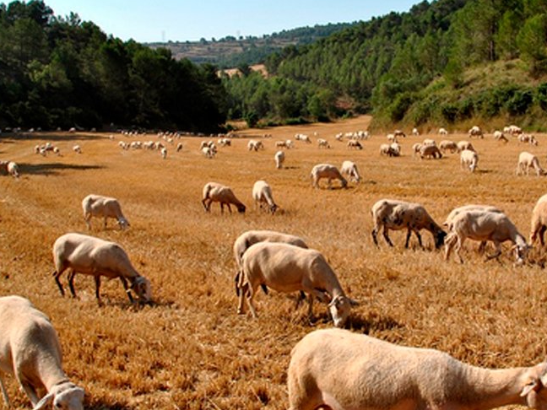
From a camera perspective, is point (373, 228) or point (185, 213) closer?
point (373, 228)

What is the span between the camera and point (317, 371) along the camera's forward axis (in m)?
5.58

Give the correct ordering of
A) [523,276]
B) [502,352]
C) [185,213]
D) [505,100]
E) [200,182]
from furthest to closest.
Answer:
1. [505,100]
2. [200,182]
3. [185,213]
4. [523,276]
5. [502,352]

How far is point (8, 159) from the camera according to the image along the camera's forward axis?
171ft

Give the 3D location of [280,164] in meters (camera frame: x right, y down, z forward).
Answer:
(0.56, -3.09, 41.25)

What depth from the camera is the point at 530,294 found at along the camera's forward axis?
10.3m

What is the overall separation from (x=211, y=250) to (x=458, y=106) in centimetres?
6781

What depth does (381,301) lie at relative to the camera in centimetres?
1053

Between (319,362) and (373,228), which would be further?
(373,228)

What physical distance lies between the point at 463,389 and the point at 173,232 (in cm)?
1463

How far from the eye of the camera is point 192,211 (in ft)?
79.6

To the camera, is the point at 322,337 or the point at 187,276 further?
the point at 187,276

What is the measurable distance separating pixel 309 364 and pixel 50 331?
3.92 m

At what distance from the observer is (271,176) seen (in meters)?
35.9

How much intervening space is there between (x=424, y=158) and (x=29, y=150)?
45.2m

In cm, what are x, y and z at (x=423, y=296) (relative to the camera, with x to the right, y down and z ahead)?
(297, 182, 1046)

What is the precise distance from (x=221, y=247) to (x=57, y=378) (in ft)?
30.9

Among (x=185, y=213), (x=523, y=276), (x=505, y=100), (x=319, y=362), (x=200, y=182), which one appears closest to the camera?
(x=319, y=362)

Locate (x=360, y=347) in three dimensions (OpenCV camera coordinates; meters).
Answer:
(0.92, 1.53, 5.62)

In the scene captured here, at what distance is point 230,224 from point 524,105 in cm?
6013

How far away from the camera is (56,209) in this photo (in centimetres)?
2494

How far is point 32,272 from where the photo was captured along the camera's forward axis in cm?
1423

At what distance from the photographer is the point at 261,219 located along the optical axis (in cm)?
2138
